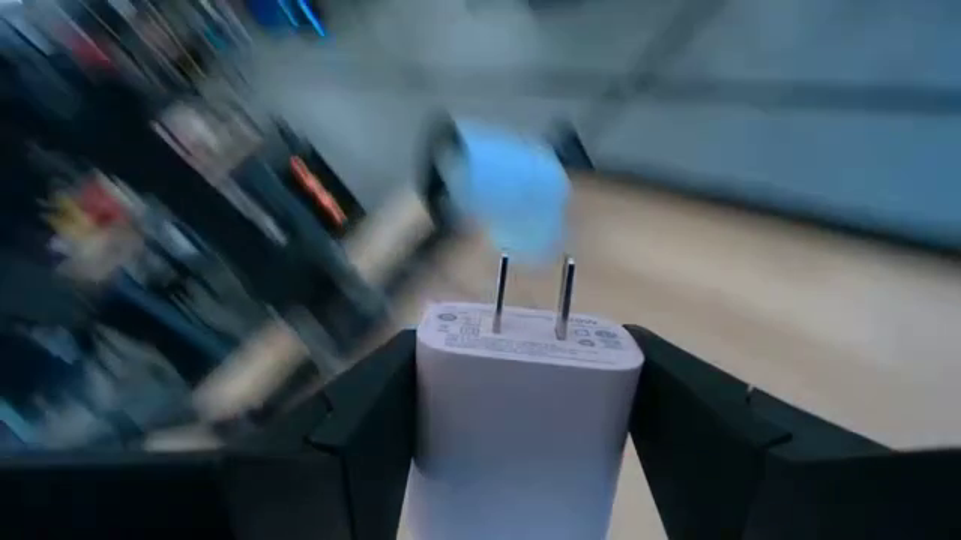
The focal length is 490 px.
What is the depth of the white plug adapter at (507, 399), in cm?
8.7
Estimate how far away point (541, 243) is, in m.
0.631
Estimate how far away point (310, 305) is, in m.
0.625
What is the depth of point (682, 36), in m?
2.378
